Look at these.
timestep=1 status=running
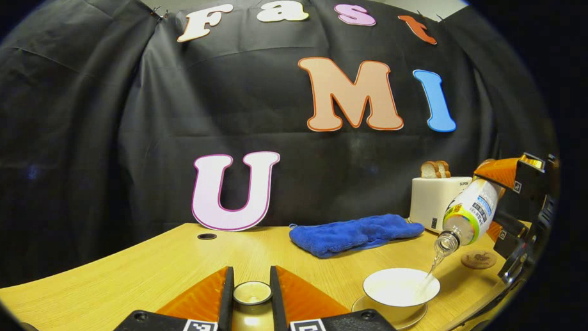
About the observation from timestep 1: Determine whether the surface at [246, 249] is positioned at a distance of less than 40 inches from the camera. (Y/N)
Y.
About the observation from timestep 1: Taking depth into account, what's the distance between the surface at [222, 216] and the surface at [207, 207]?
Roughly 2.3 inches.
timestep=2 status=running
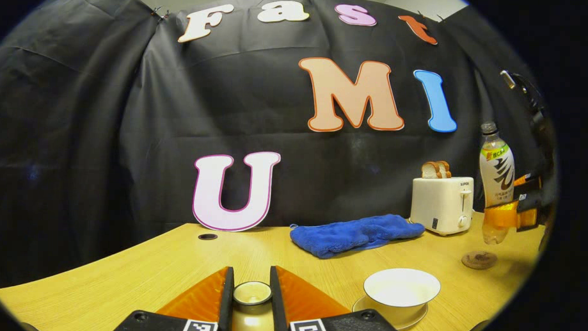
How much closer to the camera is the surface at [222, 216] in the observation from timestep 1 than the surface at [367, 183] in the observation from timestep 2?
3.9 inches.
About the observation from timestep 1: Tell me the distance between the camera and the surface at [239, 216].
Roughly 23.1 inches.
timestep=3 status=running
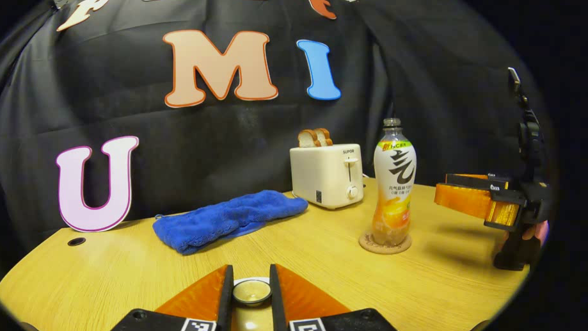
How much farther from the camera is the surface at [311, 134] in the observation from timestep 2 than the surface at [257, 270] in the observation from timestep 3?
17.4 inches.
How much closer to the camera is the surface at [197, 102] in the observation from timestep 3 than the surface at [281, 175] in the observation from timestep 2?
5.9 inches.
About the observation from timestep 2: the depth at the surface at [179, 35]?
Roughly 26.6 inches.
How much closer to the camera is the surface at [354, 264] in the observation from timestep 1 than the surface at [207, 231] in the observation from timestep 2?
8.0 inches.
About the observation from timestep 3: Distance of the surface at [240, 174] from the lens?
Roughly 24.8 inches.
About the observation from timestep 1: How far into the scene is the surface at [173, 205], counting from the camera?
Roughly 22.8 inches.
